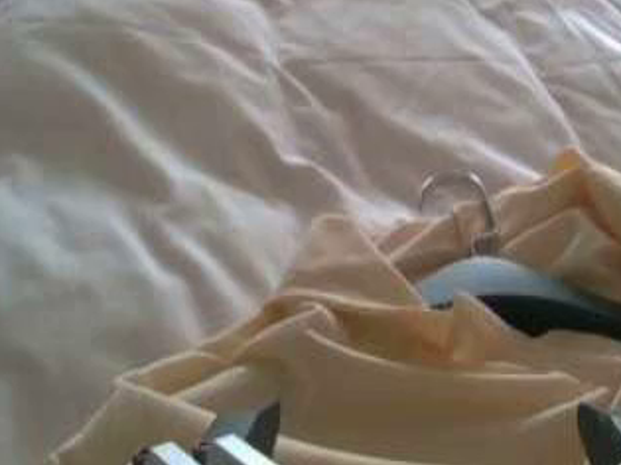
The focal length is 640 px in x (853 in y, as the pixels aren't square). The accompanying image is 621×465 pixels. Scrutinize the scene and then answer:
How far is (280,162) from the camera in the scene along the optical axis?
52.7 centimetres

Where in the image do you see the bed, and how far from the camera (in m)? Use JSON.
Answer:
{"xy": [115, 64], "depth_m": 0.575}

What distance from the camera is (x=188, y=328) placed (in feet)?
1.308

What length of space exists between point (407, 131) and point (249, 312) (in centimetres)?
23.1

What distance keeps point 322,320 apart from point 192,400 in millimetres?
75

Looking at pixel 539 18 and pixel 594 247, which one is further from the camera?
pixel 539 18

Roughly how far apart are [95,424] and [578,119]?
1.644 ft

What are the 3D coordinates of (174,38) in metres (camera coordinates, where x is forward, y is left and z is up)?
(0.615, 0.125, 0.136)

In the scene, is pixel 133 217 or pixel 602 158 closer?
pixel 133 217

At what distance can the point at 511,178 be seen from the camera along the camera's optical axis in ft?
1.757

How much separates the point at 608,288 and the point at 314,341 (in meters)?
0.218

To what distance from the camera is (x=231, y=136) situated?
536mm

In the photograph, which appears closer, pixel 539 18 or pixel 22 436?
pixel 22 436

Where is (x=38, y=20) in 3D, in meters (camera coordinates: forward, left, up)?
(0.598, 0.238, 0.141)

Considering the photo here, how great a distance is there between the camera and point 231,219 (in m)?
0.470

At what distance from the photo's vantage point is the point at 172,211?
1.527ft

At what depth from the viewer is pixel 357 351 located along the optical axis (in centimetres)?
36.6

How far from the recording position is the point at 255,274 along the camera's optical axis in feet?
1.435
